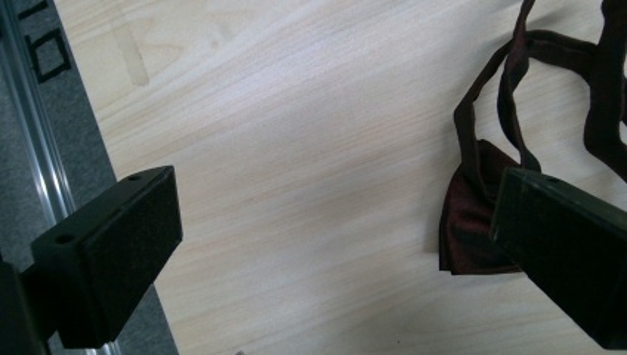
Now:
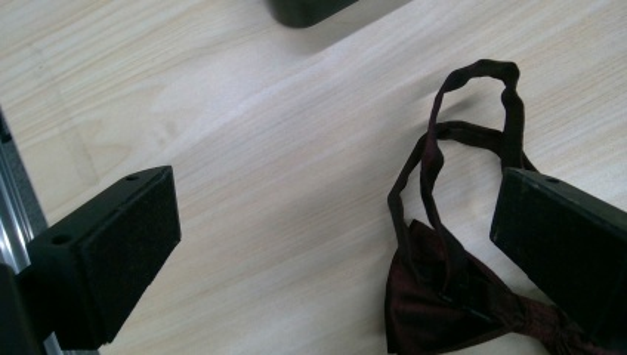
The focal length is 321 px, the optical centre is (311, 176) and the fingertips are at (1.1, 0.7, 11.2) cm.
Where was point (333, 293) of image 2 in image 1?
[383, 211]
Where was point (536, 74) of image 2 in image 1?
out of view
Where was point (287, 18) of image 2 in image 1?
out of view
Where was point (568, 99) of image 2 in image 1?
out of view
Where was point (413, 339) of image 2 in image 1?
[469, 256]
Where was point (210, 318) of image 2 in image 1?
[253, 227]
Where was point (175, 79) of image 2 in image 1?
out of view
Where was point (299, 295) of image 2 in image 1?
[347, 210]
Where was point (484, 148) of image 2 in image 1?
[566, 68]
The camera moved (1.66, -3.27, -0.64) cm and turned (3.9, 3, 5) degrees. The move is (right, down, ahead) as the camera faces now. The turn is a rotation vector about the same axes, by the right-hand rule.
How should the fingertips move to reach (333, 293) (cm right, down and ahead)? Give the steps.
Same point in image 1: (383, 211)
Lens distortion: small
Without the rotation = (383, 211) rotated by (-3.9, -3, -5) degrees = (370, 227)
Disparity in y = 227 - 293 = -66 px
Pixels from centre = 227 - 176 = 51 px
Depth = (focal length * move down - pixels from centre * move ahead) / disparity = (321 * (-3.27) - 51 * (-0.64)) / (-66) = (-1049.67 - (-32.64)) / (-66) = -1017.03 / (-66) = 15.4 cm
Right of the camera = (x - centre x) * depth / focal length = (333 - 311) * 15.4 / 321 = 1.1 cm
Down from the camera = (y - centre y) * depth / focal length = (293 - 176) * 15.4 / 321 = 5.6 cm
Offset = (right, down, depth) - fingertips = (1.1, 5.6, 15.4) - (1.1, 0.7, 11.2) = (0.0, 4.9, 4.2) cm
Would closing now pinch that exact spot? no
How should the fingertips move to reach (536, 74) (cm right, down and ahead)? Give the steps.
Same point in image 1: out of view, so can't triangulate
Depth: about 15.3 cm
Right of the camera = (x - centre x) * depth / focal length = (536 - 311) * 15.3 / 321 = 10.7 cm
Down from the camera = (y - centre y) * depth / focal length = (74 - 176) * 15.3 / 321 = -4.9 cm
Offset = (right, down, depth) - fingertips = (10.7, -4.9, 15.3) - (1.1, 0.7, 11.2) = (9.6, -5.6, 4.1) cm
Would closing now pinch that exact spot? no
